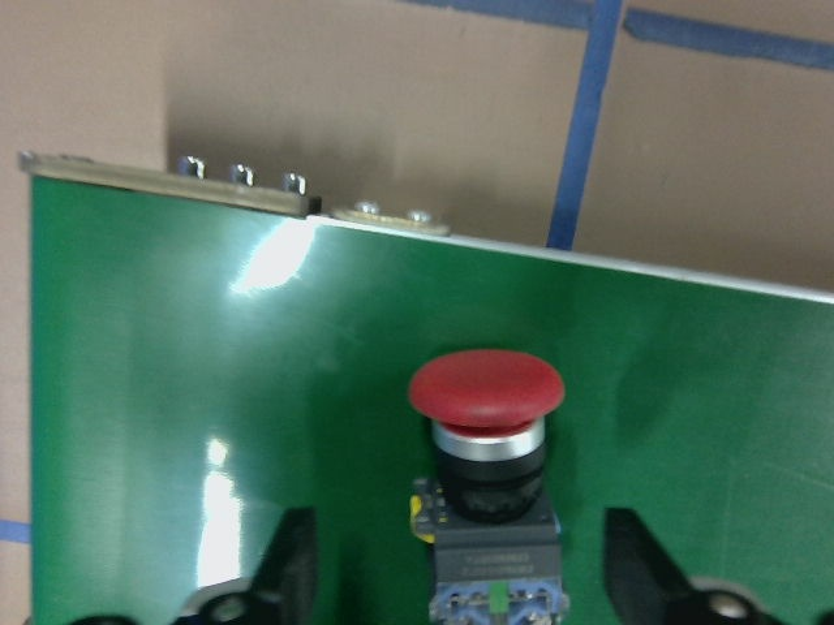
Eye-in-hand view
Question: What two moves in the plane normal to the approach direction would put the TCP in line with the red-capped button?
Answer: 0.3 in right, 1.4 in up.

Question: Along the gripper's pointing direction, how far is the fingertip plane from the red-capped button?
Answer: 0.3 in.

